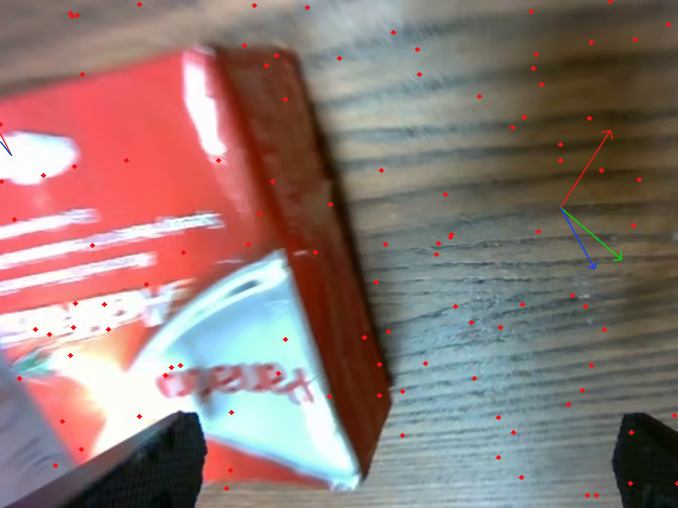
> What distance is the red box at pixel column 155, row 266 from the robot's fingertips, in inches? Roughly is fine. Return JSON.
{"result_in": 2}
